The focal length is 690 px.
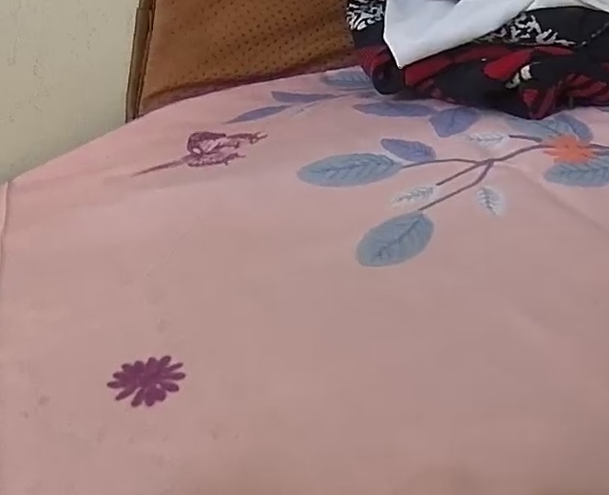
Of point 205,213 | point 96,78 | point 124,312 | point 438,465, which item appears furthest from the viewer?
point 96,78

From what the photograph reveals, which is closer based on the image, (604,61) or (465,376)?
(465,376)

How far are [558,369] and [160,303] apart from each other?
149 millimetres

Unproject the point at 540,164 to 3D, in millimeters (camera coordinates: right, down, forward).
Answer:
(110, -41, 307)

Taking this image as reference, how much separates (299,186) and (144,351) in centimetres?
12.2

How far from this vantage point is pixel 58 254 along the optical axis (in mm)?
320

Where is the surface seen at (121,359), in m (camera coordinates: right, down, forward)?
(-0.065, 0.038, 0.234)

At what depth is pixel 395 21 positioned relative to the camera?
1.227 feet

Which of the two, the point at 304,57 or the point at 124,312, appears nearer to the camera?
the point at 124,312

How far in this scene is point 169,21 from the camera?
454 mm

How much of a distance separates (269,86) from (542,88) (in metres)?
0.202

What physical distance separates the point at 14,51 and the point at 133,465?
0.345 m

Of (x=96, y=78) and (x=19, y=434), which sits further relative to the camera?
(x=96, y=78)

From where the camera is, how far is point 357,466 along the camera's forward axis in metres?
0.175

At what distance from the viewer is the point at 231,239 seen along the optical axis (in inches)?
11.68

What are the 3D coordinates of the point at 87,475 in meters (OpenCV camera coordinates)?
(-0.064, 0.066, 0.186)

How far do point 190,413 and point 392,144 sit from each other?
0.188m

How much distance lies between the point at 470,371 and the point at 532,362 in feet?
0.064

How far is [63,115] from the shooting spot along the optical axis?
45.9 cm

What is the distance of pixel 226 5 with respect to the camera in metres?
0.460

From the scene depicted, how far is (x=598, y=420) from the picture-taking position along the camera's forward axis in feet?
0.570

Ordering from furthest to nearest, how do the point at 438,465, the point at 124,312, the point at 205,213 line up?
the point at 205,213, the point at 124,312, the point at 438,465

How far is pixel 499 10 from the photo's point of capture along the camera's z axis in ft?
1.124
